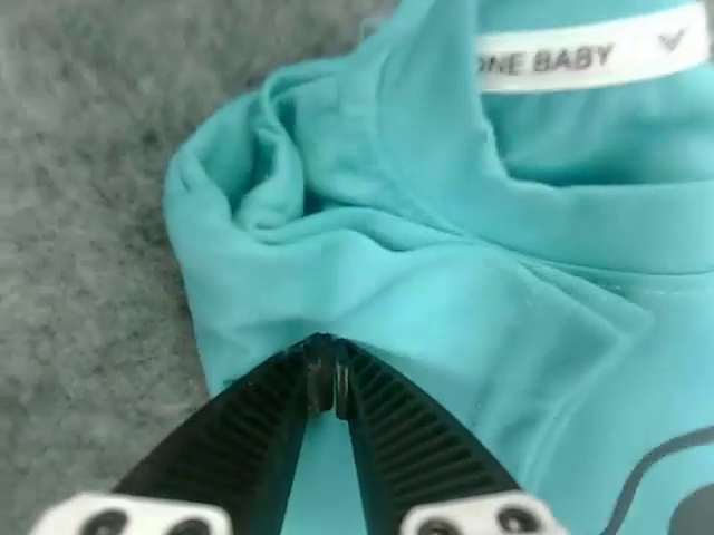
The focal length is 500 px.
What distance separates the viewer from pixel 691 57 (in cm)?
8.2

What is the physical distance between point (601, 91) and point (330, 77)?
4.5 cm

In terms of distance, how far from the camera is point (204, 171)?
0.307 ft

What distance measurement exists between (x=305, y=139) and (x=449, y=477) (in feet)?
0.216

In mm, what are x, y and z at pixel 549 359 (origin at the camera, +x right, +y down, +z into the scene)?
(42, 21, 117)

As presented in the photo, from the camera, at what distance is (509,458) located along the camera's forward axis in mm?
128

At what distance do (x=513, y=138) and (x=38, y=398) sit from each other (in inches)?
4.86

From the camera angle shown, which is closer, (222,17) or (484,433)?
(222,17)

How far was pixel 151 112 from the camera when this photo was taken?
10.8 centimetres

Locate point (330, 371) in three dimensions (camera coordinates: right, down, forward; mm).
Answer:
(-9, 24, 117)

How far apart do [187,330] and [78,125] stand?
51 millimetres

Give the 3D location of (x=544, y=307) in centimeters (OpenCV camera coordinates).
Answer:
(3.9, 0.9, 11.2)

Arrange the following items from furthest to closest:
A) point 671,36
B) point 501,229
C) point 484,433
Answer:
point 484,433 → point 501,229 → point 671,36

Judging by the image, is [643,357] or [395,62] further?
[643,357]

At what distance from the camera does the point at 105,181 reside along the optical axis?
0.111m

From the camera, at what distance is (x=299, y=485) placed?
12.7cm

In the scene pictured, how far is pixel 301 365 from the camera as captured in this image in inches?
4.51

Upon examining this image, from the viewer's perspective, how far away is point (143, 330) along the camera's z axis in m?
0.120

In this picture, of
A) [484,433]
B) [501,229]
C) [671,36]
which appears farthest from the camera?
[484,433]

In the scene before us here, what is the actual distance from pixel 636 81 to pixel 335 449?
0.100 m

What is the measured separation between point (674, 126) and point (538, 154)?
0.073 ft

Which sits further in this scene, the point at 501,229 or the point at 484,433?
the point at 484,433

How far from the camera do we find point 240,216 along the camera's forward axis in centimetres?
9.8
